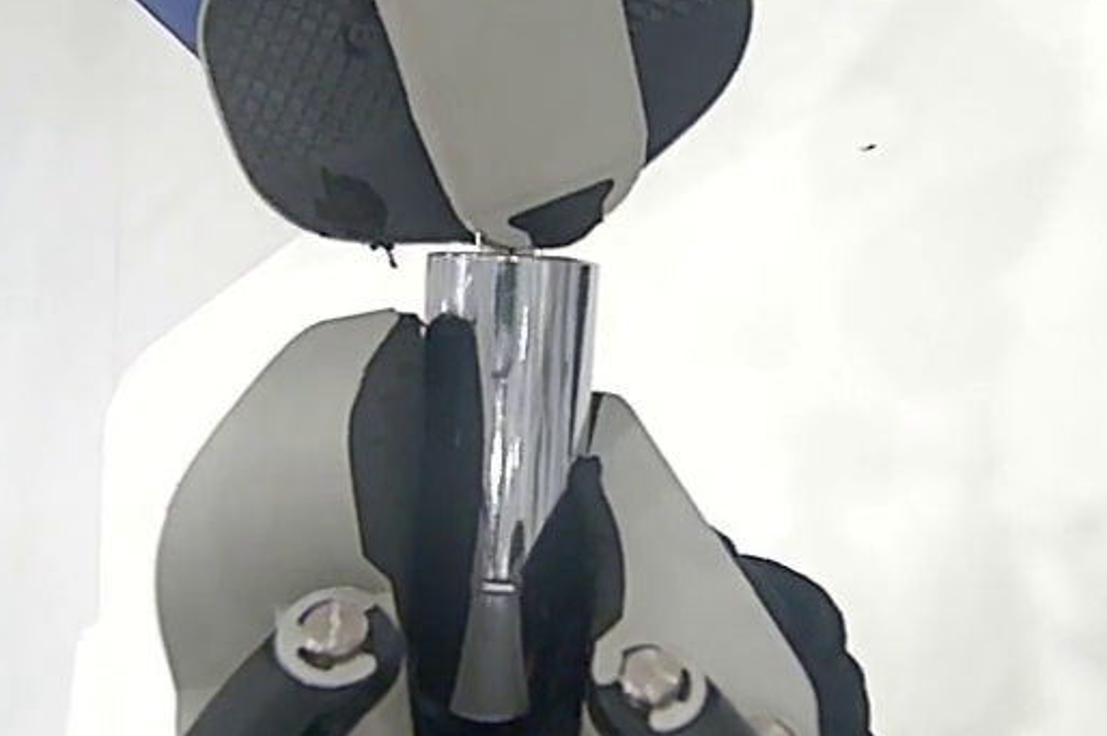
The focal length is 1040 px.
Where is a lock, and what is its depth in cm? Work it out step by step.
Location: (522, 427)
Endpoints: (500, 720), (508, 253)
Span in the image = sqrt((508 - 500)^2 + (720 - 253)^2) = 467 px
Real span ≈ 5.0 cm
Depth = focal length * real span / span in the image = 1040 * 5.0 / 467 = 11.1 cm
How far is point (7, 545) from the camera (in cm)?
187.7
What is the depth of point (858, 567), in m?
0.368
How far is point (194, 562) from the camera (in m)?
0.094
